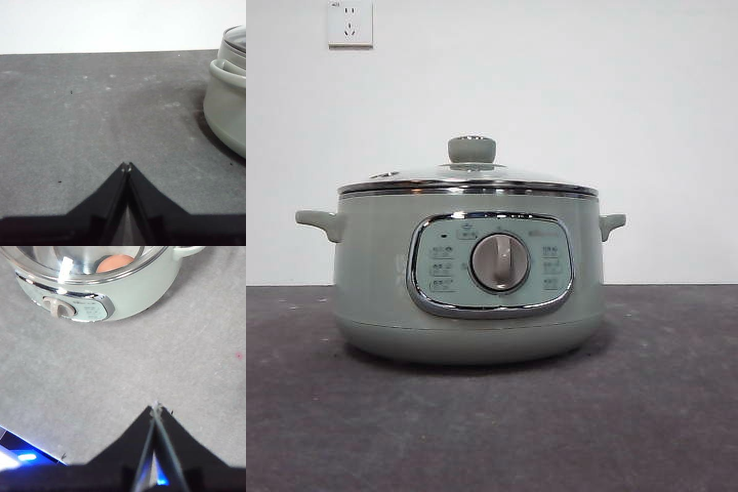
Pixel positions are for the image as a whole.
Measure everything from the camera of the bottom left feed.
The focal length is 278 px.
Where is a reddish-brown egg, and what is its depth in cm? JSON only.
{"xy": [115, 262], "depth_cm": 35.3}
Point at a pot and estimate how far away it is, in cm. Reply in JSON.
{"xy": [135, 281], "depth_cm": 32.0}
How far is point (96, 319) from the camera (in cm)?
36.7
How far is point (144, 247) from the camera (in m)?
0.419
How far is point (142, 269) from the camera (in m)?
0.307
